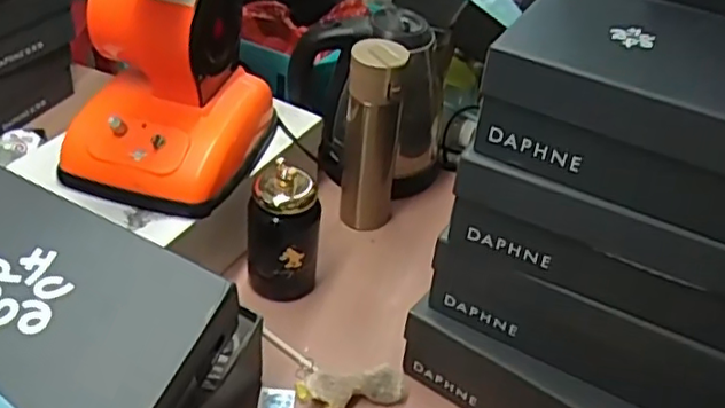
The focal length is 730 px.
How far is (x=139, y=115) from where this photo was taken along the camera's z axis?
2.459 feet

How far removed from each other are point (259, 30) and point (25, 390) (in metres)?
0.588

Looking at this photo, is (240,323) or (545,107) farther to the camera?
(240,323)

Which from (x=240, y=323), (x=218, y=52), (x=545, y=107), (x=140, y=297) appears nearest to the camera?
(x=545, y=107)

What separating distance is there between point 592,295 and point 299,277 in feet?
1.091

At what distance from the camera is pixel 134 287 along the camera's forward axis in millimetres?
592

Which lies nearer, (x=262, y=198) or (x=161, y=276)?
(x=161, y=276)

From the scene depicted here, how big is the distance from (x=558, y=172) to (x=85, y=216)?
0.395 m

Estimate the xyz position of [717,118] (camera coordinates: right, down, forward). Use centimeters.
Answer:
(23.2, -5.6, 47.7)

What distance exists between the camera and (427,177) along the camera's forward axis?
100.2cm

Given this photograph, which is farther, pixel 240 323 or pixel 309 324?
pixel 309 324

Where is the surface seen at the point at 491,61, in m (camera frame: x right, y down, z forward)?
(0.093, -0.103, 0.528)

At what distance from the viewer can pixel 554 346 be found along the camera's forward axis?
0.652 meters

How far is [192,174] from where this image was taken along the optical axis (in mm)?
747

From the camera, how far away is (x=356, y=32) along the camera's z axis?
2.856 feet

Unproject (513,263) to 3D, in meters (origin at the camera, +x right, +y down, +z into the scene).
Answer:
(0.128, 0.050, 0.622)

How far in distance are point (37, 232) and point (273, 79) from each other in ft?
1.442

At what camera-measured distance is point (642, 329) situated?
1.949ft

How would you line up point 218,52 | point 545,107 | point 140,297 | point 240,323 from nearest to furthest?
point 545,107, point 140,297, point 240,323, point 218,52

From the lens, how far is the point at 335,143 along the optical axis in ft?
3.131

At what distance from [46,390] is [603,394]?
462 mm

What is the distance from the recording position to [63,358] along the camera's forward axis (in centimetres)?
56.1

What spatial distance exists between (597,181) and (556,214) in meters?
0.046
